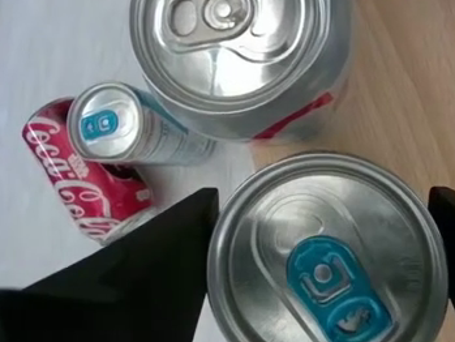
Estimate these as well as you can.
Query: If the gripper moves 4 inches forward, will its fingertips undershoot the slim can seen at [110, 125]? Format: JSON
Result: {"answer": true}
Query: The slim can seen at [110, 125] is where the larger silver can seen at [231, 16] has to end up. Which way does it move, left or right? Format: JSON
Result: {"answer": "left"}
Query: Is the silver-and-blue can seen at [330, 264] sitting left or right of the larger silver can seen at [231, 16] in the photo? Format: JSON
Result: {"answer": "right"}
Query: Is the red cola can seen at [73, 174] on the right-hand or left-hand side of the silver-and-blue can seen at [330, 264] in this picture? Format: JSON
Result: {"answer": "left"}
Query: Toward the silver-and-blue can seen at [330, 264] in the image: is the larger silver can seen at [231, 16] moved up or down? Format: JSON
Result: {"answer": "down"}
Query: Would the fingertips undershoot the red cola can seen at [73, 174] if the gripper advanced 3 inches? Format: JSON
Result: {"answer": true}
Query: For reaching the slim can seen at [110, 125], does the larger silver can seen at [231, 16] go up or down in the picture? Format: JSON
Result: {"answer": "down"}
